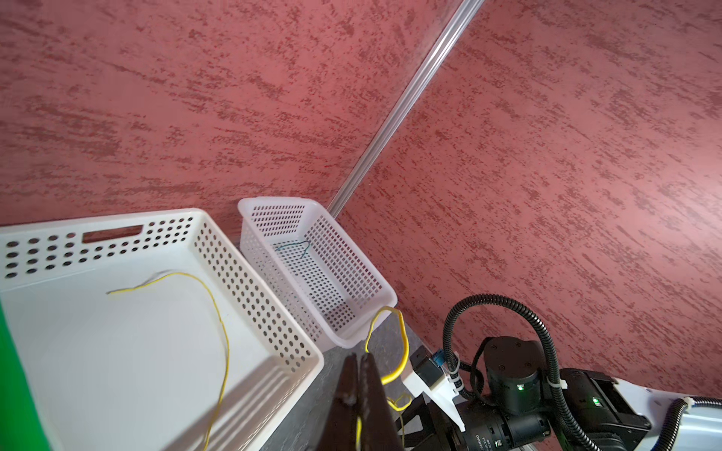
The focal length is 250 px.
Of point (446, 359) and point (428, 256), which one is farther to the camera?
point (428, 256)

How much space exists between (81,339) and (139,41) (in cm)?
32.5

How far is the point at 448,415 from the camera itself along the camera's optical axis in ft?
1.02

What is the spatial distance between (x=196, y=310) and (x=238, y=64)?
1.154 ft

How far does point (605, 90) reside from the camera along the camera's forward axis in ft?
1.86

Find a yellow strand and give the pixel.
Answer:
[195, 279]

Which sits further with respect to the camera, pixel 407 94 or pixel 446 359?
pixel 407 94

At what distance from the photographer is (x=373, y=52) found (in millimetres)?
521

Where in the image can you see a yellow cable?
(404, 339)

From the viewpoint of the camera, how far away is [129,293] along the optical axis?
36.6 cm

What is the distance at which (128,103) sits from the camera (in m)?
0.28

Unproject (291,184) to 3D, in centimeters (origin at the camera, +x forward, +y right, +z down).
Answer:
(62.9, -16.4, -9.2)

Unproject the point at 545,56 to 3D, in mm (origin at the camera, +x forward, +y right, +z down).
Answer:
(609, 450, -377)

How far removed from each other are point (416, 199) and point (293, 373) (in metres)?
0.55

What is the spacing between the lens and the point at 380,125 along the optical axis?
768 millimetres

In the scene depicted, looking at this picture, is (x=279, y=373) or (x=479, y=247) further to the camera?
(x=479, y=247)

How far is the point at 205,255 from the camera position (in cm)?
46.7

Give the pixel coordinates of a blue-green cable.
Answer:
(301,242)

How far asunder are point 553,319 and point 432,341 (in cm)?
32.9

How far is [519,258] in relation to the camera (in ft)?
2.21
